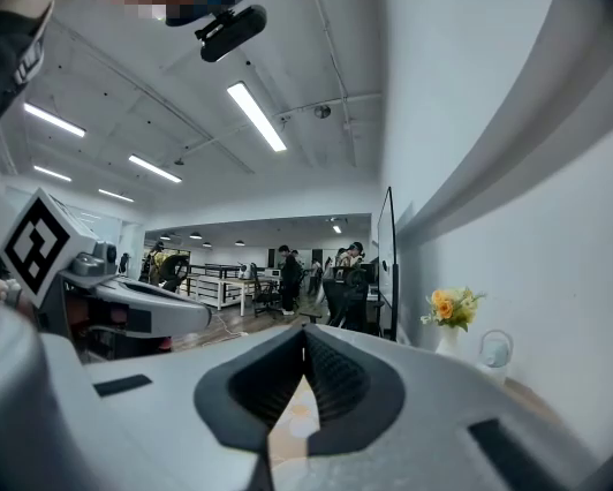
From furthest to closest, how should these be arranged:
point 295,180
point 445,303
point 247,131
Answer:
point 295,180 → point 247,131 → point 445,303

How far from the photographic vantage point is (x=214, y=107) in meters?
1.89

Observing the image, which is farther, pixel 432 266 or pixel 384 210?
pixel 384 210

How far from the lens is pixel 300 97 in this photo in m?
1.73

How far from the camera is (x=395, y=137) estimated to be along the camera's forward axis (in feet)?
4.55

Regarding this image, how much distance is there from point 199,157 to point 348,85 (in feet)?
10.81

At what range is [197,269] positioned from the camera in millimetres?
4153

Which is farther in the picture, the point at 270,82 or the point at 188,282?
the point at 188,282

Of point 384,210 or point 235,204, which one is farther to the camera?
point 235,204

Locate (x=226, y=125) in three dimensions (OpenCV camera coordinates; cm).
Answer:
(-127.2, -191.1, 227.0)

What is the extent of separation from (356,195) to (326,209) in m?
0.63

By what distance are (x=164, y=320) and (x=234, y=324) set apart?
3366 millimetres

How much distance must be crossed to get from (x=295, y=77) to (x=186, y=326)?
7.649 feet

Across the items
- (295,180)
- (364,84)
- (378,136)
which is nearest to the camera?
(364,84)

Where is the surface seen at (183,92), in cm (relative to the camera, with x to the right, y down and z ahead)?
(-162.1, -200.9, 152.4)

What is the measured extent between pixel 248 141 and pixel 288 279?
3.09m

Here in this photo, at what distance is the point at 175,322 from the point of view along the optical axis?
0.11 m

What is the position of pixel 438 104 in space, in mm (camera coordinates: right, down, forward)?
(572, -598, 509)

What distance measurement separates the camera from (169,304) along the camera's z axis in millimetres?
110

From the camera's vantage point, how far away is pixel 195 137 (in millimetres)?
2491

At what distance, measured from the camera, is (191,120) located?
2.06 metres

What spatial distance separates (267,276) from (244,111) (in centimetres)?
349.2

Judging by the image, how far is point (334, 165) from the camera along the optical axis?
3.35m
